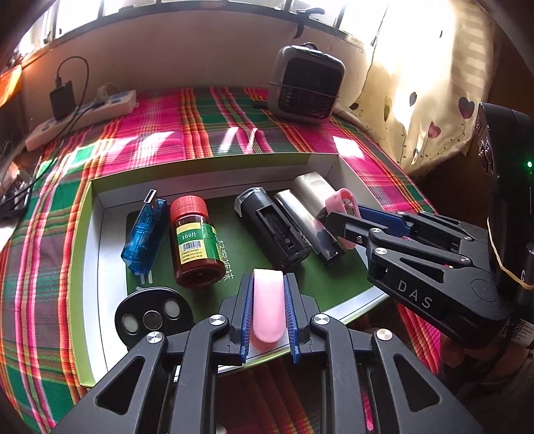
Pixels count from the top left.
Query: To push the silver bar toward the black disc, which side of the silver bar does my hand go on, right or left, from the camera's view?
Result: right
Query: Rebuilding this photo as paper cutout layers, should the black disc be placed behind the silver bar?
Result: no
Query: From the camera's viewpoint, on which side of the silver bar is the red-capped brown bottle at (195, 240) not located: left or right?
Result: right
Query: In the OpenGL convention, where the camera looks down the negative z axis, which object has the more negative z value, the red-capped brown bottle at (195, 240) or the silver bar?
Result: the silver bar
Query: Would you be wrong to say the black disc is in neither the centre nor the right of the picture?
Result: no
Query: Someone says the black disc is nearer to the camera than the black block at (270, 230). Are they right?
Result: yes
